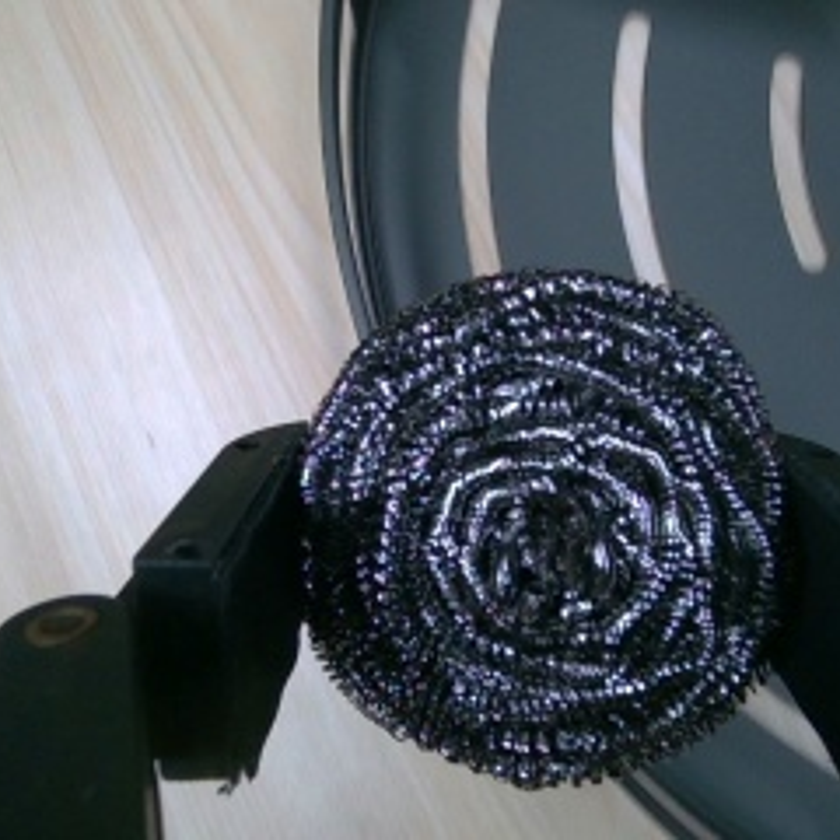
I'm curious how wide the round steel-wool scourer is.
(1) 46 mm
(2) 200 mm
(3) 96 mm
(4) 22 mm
(1) 46 mm
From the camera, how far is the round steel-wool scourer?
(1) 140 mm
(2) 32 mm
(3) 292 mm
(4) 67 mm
(4) 67 mm
